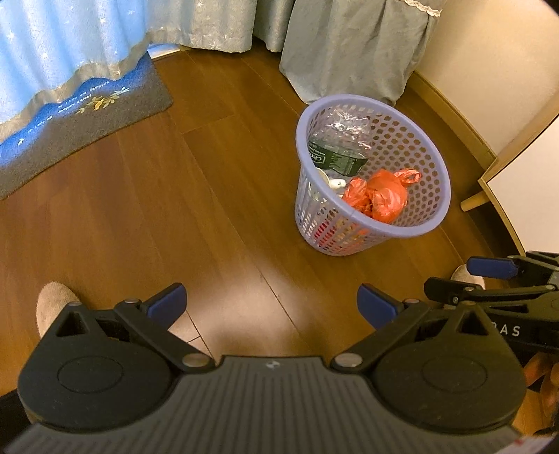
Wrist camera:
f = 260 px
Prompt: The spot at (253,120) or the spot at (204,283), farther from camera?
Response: spot at (253,120)

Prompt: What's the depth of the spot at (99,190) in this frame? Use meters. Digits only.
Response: 0.435

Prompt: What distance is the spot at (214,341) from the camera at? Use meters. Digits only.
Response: 0.373

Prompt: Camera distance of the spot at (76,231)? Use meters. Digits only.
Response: 0.392

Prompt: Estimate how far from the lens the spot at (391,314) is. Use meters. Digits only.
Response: 0.090

